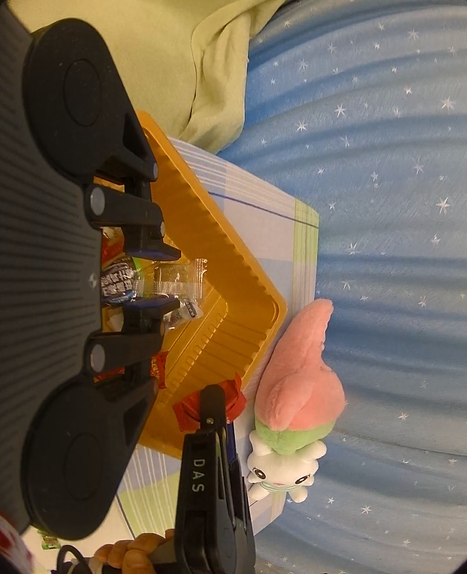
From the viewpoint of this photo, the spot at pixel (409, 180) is 43 centimetres away.
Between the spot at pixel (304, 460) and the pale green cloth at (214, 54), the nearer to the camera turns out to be the spot at pixel (304, 460).
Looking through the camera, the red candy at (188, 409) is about 19 centimetres away.
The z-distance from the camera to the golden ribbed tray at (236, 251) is 26 centimetres.
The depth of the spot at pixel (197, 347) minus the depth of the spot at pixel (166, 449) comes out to 10 centimetres.
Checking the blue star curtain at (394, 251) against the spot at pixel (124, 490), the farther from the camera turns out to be the blue star curtain at (394, 251).
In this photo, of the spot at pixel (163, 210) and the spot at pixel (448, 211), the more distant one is the spot at pixel (448, 211).
